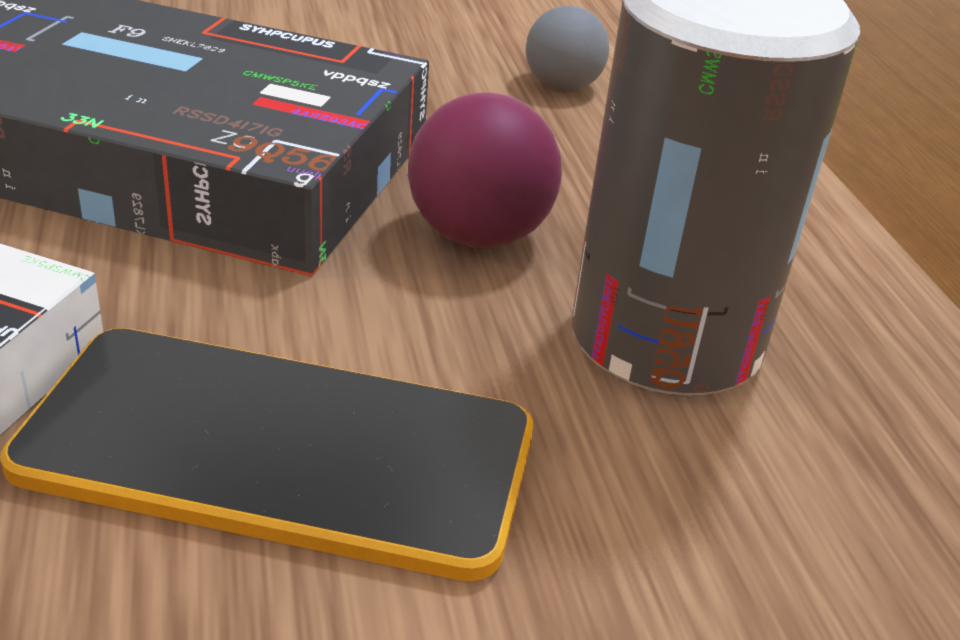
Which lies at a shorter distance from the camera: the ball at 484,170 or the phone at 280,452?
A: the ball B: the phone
B

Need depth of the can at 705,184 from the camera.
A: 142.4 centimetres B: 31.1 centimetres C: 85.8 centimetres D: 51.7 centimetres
B

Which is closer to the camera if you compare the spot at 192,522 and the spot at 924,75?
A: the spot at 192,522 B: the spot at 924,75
A

